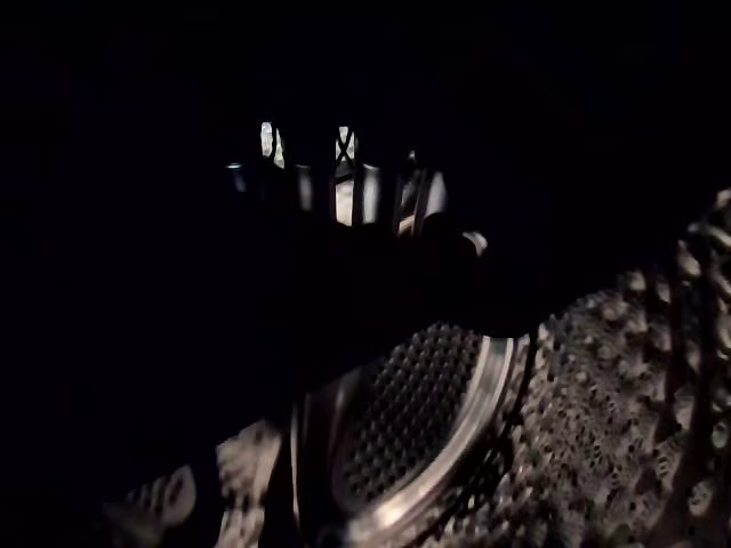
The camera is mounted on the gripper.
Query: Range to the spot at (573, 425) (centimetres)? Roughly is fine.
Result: 8 centimetres.
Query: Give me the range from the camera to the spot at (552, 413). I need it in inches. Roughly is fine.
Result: 3 inches.
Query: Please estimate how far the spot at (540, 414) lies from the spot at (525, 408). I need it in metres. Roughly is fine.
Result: 0.01 metres.
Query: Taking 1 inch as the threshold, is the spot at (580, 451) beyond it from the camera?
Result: Yes.
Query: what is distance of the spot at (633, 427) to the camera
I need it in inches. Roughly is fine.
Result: 3 inches.
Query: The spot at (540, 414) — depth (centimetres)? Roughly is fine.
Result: 9 centimetres.
